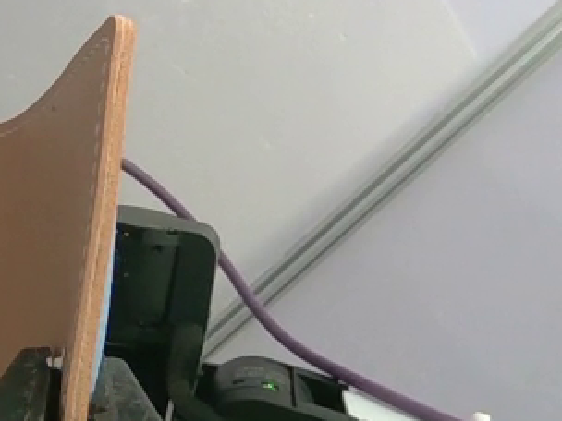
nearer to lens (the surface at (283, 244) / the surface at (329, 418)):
surface at (329, 418)
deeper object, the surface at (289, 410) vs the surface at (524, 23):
surface at (524, 23)
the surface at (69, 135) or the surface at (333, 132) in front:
surface at (69, 135)
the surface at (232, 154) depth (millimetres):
941
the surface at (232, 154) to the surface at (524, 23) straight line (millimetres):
391
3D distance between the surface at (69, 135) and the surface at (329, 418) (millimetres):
246
